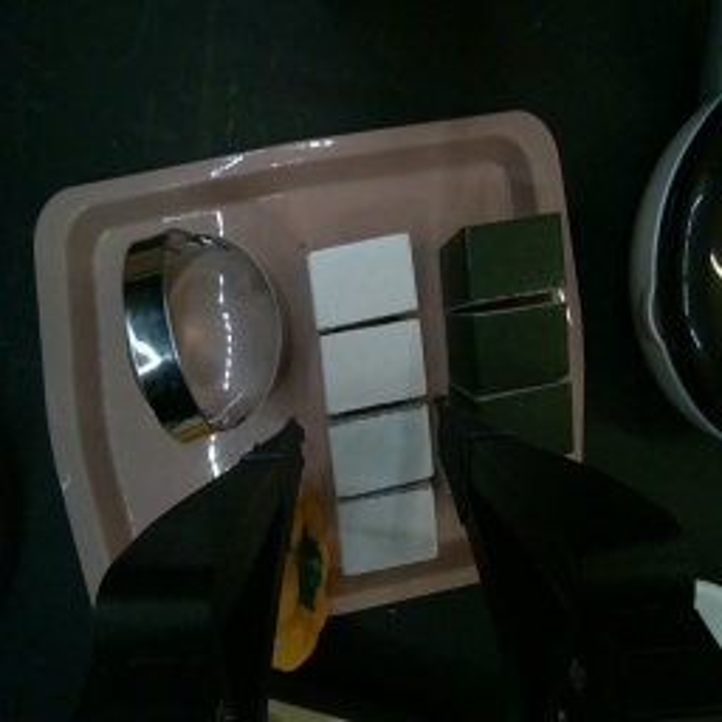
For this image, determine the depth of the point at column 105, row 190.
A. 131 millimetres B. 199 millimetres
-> B
